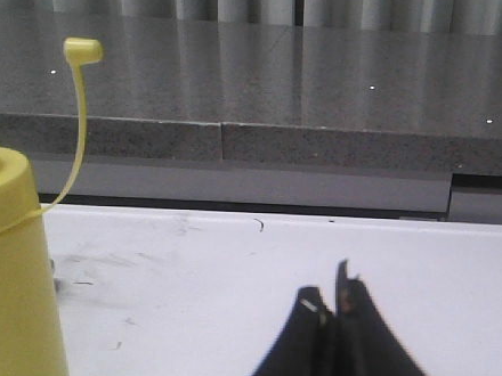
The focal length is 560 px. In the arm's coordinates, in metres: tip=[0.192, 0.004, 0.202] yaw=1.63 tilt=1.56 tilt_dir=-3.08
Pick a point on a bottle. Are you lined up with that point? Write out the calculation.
Bottle: pixel (7, 312)
Going straight down, the gripper lands: below the picture
Offset right in the picture ≈ -0.142 m
Offset up in the picture ≈ 0.111 m
Picture right, in the arm's axes = (cos(yaw), sin(yaw)) = (cos(1.63), sin(1.63)) = (-0.059, 0.998)
Picture up, in the arm's axes = (-sin(yaw), cos(yaw)) = (-0.998, -0.059)
Move = offset right × picture right + offset up × picture up = -0.142 × (-0.059, 0.998) + 0.111 × (-0.998, -0.059) = (-0.102, -0.148) m
New position = tip + move = (0.192, 0.004) + (-0.102, -0.148) = (0.090, -0.144) m
Length of the move = √((-0.102)² + (-0.148)²) = 0.180 m
Lined up (within 0.02 m)? 0.180 ≥ 0.02, so no
